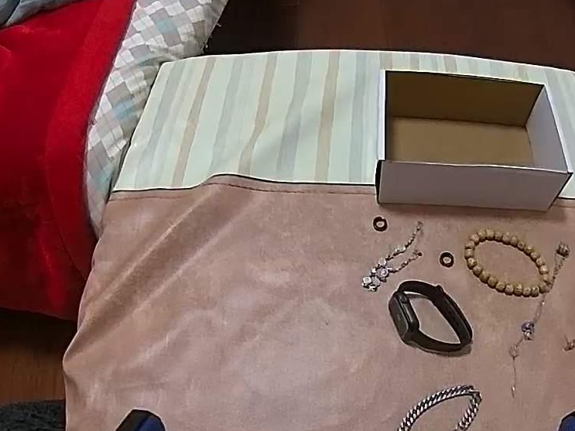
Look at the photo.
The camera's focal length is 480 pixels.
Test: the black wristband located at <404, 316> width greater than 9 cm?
no
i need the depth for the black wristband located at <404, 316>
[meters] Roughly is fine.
0.41 m
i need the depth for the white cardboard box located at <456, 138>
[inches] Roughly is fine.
20 in
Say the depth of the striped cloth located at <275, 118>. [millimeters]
510 mm
